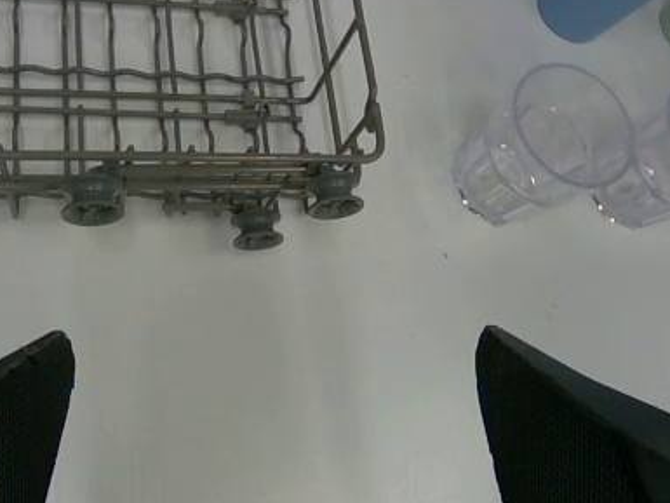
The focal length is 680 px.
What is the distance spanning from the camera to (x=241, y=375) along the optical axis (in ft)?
1.28

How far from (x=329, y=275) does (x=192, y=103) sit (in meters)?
0.14

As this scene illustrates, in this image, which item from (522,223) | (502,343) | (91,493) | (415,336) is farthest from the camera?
(522,223)

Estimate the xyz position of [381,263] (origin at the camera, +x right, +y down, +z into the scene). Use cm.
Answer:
(2.9, 0.8, 44.2)

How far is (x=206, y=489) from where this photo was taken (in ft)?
1.19

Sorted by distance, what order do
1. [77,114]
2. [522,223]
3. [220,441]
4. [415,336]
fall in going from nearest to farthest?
[220,441]
[77,114]
[415,336]
[522,223]

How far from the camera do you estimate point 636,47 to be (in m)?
0.59

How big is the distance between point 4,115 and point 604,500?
392 mm

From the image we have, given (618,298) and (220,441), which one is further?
(618,298)

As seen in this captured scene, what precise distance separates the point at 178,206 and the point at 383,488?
0.20 metres

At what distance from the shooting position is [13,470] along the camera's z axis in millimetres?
110

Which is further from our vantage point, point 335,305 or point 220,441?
point 335,305

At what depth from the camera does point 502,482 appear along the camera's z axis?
13.6 centimetres

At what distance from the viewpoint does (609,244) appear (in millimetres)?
510

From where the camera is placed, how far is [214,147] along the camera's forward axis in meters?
0.42

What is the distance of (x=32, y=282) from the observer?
36.5 cm

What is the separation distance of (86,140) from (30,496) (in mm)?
319

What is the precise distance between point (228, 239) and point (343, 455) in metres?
0.14

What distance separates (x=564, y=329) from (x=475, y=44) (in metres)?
0.22

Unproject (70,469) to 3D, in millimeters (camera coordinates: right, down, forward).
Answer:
(-138, 114, 343)

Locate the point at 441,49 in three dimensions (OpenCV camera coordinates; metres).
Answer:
(0.078, -0.150, 0.517)

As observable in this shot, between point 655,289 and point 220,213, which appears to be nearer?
point 220,213

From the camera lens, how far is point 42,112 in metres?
0.39
